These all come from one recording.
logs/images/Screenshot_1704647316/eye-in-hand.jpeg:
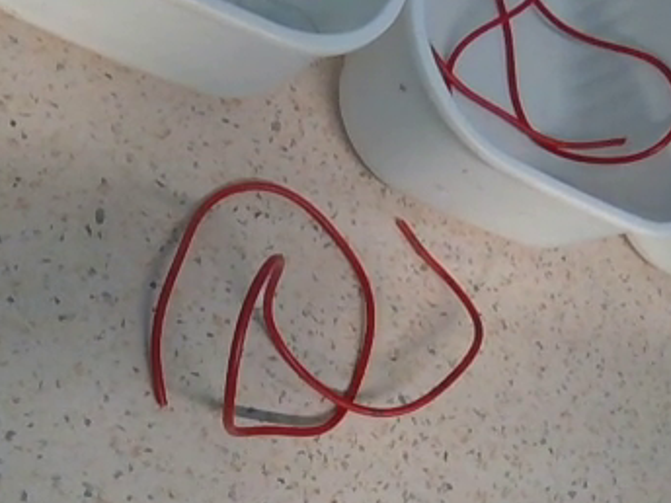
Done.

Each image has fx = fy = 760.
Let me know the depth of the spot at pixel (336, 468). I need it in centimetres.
27.5cm
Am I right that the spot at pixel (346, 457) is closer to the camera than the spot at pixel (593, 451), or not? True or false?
true
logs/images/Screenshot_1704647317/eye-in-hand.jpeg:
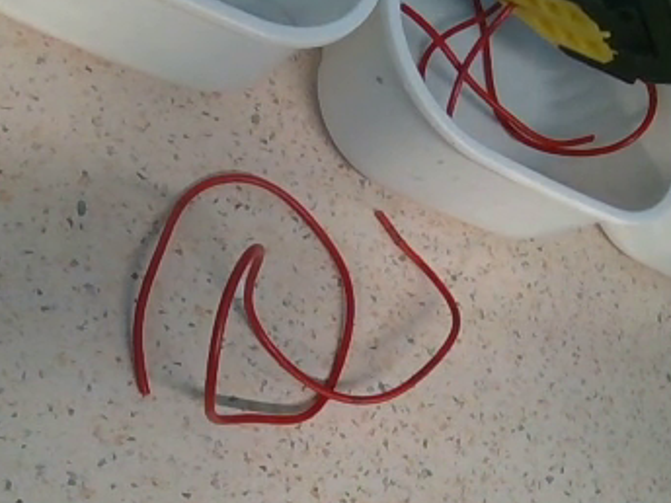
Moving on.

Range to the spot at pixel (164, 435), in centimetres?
24.6cm
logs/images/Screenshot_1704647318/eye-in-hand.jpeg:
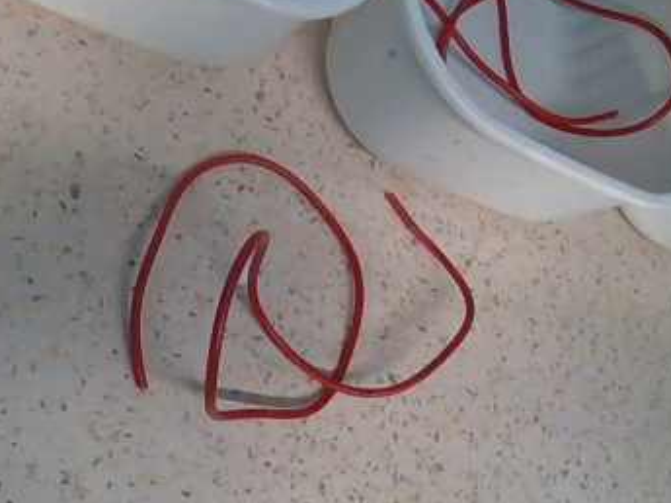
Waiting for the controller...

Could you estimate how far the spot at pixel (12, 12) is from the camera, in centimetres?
23.9cm
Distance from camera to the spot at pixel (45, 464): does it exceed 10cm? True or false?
true
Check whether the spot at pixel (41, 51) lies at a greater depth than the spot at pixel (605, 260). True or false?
false
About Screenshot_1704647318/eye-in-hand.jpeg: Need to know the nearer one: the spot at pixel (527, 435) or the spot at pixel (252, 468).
the spot at pixel (252, 468)
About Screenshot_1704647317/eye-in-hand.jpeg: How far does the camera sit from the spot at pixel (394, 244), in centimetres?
33.0cm
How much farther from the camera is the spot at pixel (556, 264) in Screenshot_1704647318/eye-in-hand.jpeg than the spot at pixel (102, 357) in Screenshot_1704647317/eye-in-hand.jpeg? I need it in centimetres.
12.3cm
